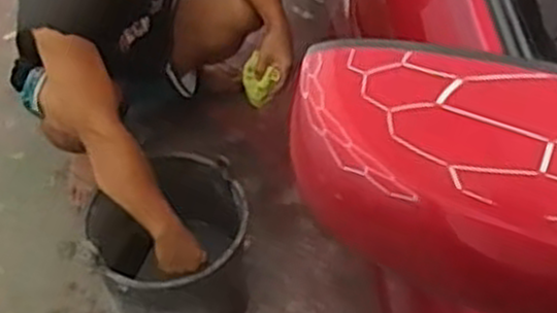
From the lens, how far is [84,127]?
59.92 inches

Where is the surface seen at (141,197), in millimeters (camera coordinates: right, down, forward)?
(-259, 77, 1551)

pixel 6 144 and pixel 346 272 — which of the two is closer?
pixel 346 272

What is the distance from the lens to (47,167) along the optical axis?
1.99 metres

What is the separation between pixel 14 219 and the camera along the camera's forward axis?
1910 millimetres

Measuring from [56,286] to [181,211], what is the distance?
0.40m

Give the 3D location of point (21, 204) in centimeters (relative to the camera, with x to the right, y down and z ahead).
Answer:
(-60.7, 11.2, 193.4)

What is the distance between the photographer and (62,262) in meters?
1.79

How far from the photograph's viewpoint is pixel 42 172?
6.496 ft

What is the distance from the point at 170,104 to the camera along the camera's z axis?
2.05 m

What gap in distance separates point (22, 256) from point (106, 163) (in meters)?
0.43

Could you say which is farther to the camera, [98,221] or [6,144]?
[6,144]

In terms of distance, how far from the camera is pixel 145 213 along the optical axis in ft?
5.07

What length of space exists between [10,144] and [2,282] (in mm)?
368

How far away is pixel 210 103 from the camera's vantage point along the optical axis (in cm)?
205.0

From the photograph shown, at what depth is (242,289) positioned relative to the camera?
65.39 inches

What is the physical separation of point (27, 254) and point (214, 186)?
52.3 centimetres

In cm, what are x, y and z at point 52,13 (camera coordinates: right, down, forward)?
(-40.1, -25.3, 143.8)

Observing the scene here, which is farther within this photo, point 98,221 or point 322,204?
point 98,221

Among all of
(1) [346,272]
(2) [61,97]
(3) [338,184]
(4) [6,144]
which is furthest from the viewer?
(4) [6,144]

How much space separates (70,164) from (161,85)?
28.8cm

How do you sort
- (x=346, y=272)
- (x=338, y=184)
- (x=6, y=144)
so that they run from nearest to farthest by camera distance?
(x=338, y=184)
(x=346, y=272)
(x=6, y=144)

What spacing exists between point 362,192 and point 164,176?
3.206ft
